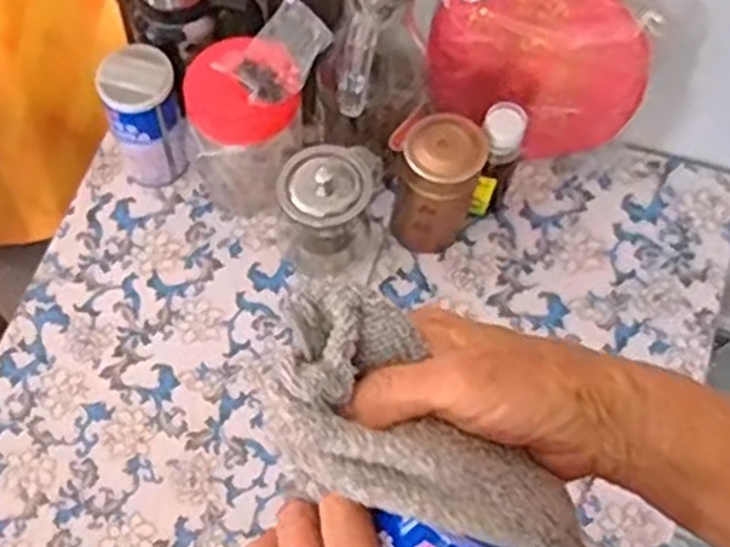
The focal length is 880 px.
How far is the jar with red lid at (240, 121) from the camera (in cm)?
76.2
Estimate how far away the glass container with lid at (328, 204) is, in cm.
74.2
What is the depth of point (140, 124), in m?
0.749
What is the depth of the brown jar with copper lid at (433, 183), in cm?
74.1
